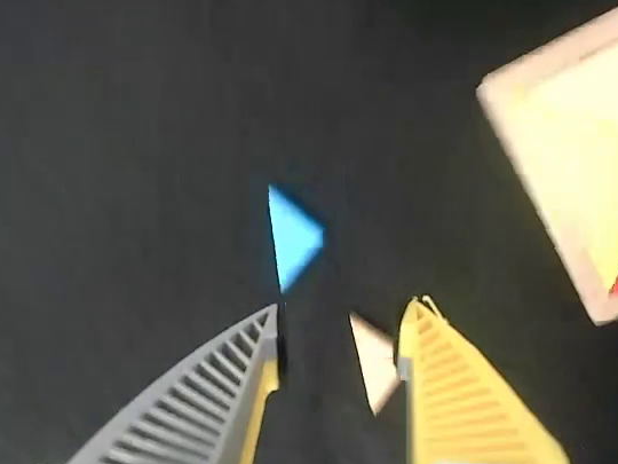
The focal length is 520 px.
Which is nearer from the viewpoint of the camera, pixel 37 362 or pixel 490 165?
pixel 490 165

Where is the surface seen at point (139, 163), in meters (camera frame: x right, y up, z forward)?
(-0.083, 0.034, 0.257)

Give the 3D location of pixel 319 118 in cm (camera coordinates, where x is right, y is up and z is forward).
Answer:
(0.5, 5.1, 23.7)

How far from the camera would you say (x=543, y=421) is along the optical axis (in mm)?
247

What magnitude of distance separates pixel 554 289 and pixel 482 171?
63 mm

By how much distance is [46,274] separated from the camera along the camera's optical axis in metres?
0.277

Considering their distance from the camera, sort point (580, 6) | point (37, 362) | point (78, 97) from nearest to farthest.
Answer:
1. point (580, 6)
2. point (78, 97)
3. point (37, 362)

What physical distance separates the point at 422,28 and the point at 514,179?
76 mm

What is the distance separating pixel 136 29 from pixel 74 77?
0.039 meters

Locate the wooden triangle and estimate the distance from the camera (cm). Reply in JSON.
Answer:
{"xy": [373, 359], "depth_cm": 25.4}

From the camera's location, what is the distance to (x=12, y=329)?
0.942 ft

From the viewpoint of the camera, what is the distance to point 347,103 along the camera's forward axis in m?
0.234

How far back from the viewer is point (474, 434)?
0.282 feet

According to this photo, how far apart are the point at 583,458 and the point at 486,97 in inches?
6.93

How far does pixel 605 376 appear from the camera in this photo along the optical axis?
23.8 centimetres

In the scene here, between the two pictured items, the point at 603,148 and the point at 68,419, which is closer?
the point at 603,148

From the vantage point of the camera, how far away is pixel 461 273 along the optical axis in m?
0.239

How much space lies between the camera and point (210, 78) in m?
0.243

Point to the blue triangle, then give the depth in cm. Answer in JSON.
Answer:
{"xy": [295, 240], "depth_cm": 24.0}
